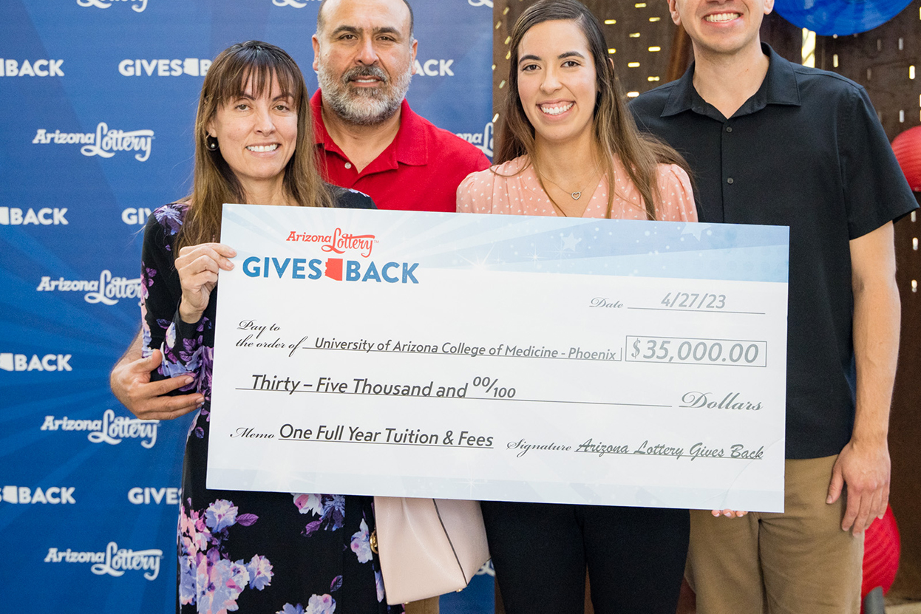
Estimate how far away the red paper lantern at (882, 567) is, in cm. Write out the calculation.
Opposite edges: (888, 506), (861, 613)
Actual size ≈ 38.9 cm
Apparent size = √((888 - 861)² + (613 - 506)²) = 110 px
Focal length ≈ 720 px
Depth = focal length · actual size / apparent size = 720 · 38.9 / 110 = 254.6 cm
